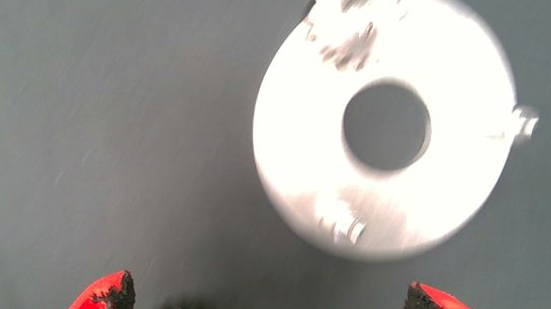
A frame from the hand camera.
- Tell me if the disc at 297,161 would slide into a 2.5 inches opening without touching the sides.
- No
